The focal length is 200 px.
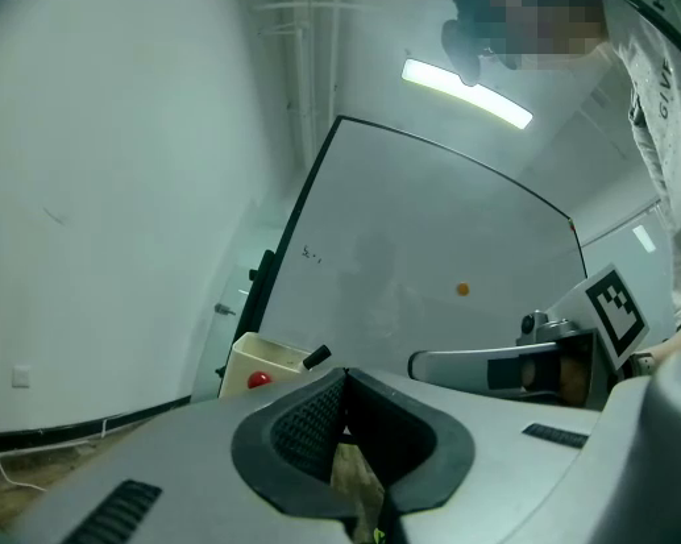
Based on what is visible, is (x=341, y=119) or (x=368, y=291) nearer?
(x=368, y=291)

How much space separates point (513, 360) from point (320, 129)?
303.3 cm

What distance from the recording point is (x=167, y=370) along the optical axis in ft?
4.141

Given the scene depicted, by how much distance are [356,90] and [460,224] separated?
8.537ft

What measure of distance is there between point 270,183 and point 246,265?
1110 mm

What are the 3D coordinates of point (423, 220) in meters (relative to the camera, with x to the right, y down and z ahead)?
(0.226, -0.141, 0.510)

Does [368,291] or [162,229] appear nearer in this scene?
[368,291]

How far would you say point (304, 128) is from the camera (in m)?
2.263

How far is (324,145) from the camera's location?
22.43 inches

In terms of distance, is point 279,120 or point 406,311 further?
point 279,120

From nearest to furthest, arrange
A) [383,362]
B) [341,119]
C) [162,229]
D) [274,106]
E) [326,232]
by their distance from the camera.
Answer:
[383,362] < [326,232] < [341,119] < [162,229] < [274,106]

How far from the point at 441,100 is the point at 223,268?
10.514 feet

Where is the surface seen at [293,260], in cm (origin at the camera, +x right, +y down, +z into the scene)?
(-10.5, -2.6, 43.2)

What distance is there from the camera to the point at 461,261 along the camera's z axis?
0.483m

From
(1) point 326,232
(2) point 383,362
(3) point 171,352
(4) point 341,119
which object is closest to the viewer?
(2) point 383,362

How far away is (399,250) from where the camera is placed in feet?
1.542

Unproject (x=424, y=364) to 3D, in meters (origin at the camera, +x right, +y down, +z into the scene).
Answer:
(0.061, 0.067, 0.130)

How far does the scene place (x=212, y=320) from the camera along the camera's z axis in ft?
5.965

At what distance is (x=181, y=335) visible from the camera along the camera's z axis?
1411 mm

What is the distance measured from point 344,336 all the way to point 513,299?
0.501 m

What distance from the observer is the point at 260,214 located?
7.677ft

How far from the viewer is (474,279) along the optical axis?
1.543 ft

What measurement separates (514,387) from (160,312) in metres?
1.828
